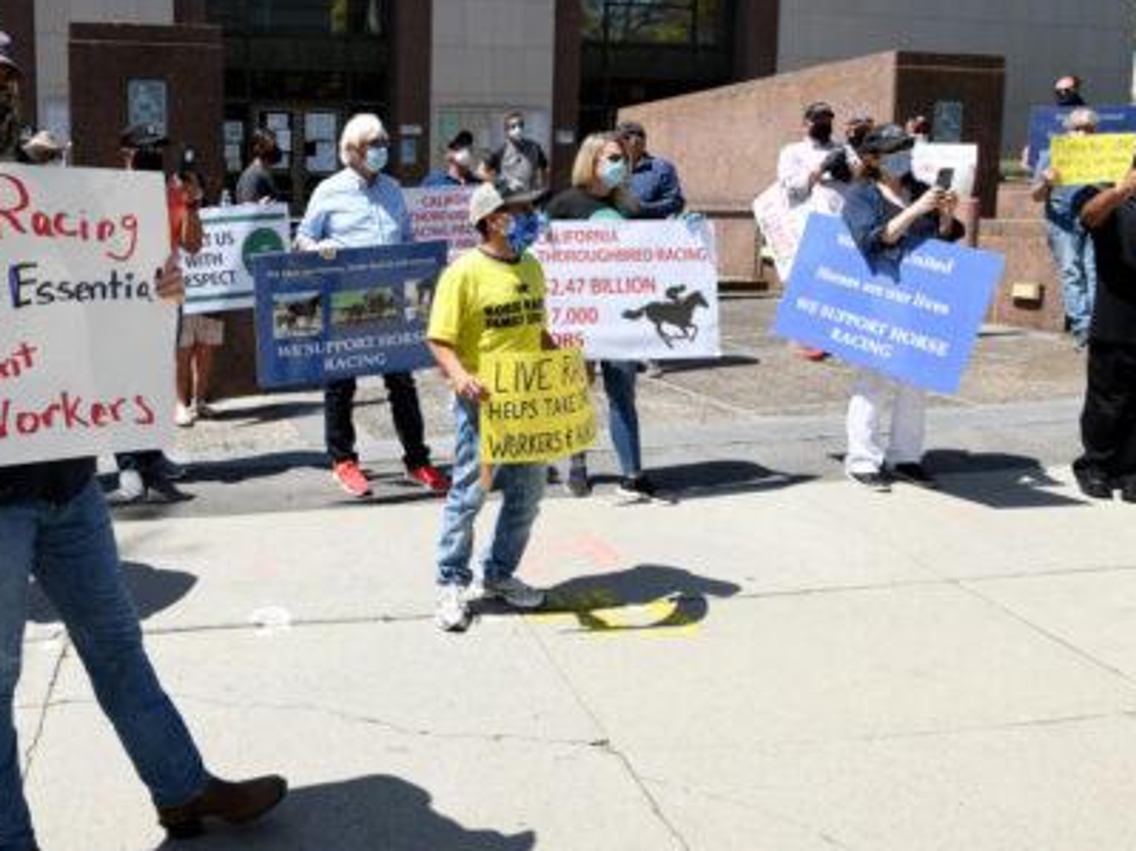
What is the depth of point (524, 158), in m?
5.31
